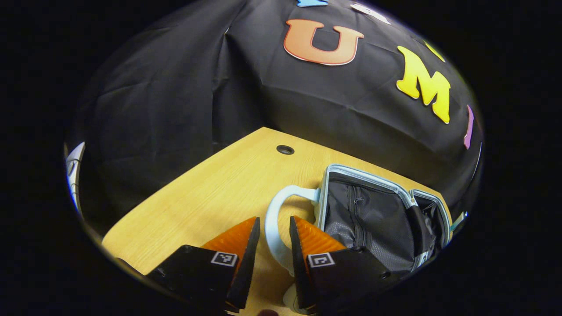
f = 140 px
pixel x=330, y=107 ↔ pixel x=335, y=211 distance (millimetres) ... 374
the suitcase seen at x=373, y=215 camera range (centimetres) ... 18.8
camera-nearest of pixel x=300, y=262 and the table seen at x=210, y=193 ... pixel x=300, y=262
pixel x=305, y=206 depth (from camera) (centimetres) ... 22.4
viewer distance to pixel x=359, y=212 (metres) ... 0.194
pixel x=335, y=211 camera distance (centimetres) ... 18.4
